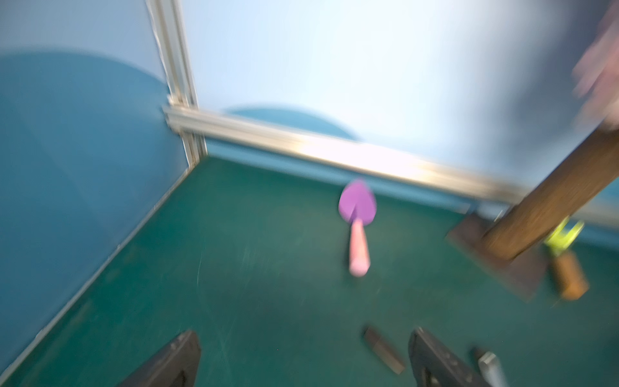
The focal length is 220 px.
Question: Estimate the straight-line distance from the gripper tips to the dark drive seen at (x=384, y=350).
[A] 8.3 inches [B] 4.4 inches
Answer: [A] 8.3 inches

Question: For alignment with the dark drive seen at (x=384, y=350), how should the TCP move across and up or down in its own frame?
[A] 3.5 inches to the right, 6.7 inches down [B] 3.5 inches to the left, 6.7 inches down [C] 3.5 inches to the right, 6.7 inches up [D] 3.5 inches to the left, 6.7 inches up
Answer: [A] 3.5 inches to the right, 6.7 inches down

